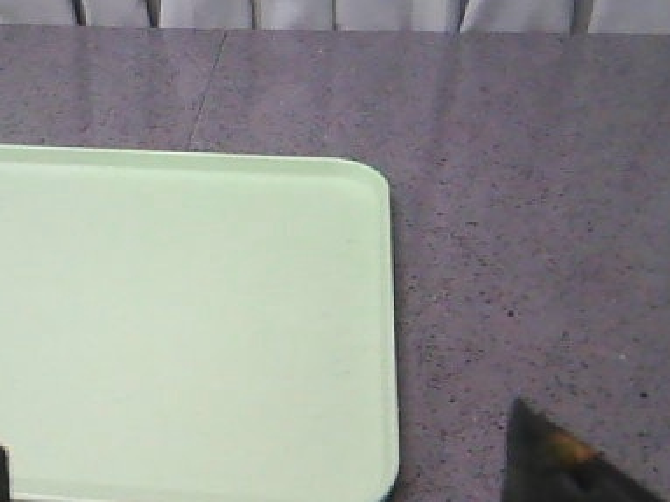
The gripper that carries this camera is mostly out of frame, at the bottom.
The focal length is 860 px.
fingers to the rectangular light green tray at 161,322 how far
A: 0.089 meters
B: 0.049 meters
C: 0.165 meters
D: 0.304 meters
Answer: D: 0.304 meters
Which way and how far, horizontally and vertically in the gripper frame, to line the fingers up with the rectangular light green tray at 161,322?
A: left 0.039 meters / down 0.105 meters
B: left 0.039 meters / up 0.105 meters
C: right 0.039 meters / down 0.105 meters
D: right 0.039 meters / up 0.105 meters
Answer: A: left 0.039 meters / down 0.105 meters
